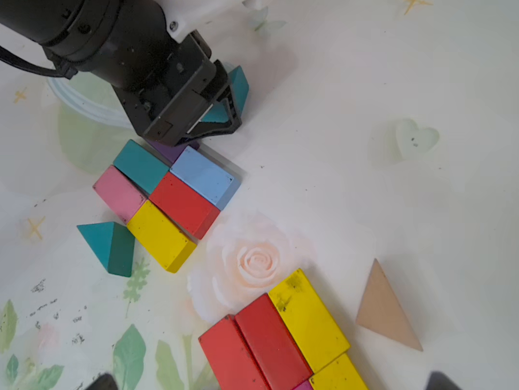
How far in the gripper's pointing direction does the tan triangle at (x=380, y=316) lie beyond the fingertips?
89 mm
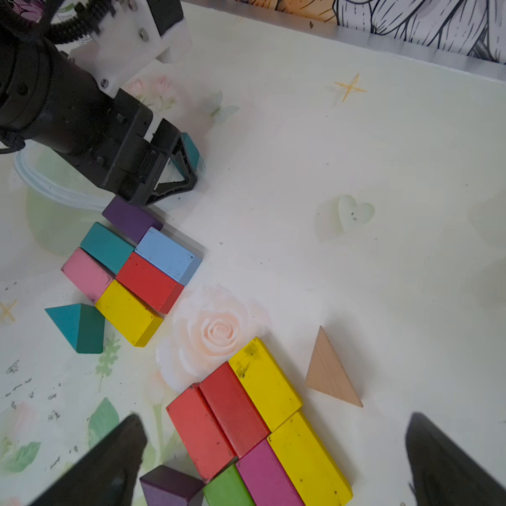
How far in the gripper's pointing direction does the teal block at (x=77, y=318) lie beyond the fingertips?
140 mm
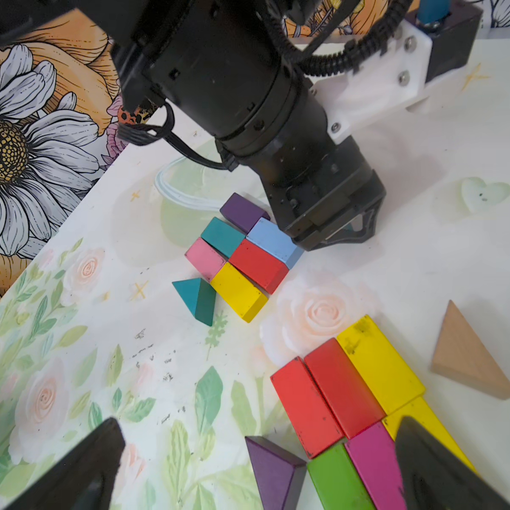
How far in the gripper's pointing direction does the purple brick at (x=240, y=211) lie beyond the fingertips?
252 mm
